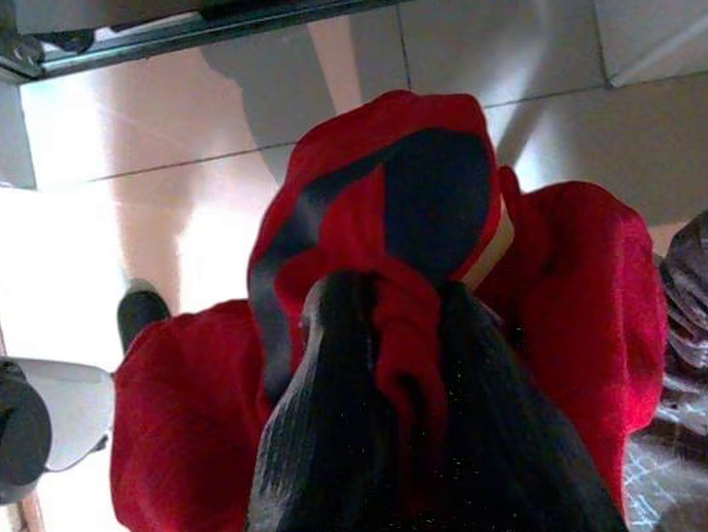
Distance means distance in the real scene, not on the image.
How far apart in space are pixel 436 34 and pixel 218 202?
320 millimetres

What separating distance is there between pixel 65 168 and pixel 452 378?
2.330ft

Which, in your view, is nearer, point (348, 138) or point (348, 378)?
point (348, 378)

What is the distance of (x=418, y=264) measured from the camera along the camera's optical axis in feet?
0.304

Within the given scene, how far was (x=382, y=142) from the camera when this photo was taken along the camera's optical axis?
0.106 meters

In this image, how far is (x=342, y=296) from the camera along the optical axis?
0.079m

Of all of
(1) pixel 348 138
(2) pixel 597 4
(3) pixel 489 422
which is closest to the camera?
(3) pixel 489 422

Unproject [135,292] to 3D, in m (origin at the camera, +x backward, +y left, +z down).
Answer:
(-0.656, 0.272, 0.033)

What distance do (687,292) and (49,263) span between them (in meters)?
0.692

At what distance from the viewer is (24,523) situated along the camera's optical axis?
2.342 ft

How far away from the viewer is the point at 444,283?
3.63 inches

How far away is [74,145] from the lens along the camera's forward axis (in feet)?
2.138

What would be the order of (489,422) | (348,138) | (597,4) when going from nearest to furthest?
(489,422) → (348,138) → (597,4)

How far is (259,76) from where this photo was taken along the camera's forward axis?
2.041 ft

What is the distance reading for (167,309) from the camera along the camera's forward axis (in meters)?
0.655

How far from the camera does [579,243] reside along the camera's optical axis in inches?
4.46

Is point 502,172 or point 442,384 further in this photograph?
point 502,172

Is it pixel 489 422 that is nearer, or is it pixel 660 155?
pixel 489 422

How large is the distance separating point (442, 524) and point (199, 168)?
627 mm

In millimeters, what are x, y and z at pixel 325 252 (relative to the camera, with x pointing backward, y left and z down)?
(-104, 6, -3)

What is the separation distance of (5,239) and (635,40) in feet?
2.494

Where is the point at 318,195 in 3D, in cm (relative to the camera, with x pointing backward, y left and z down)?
(-10.6, 0.7, -1.4)
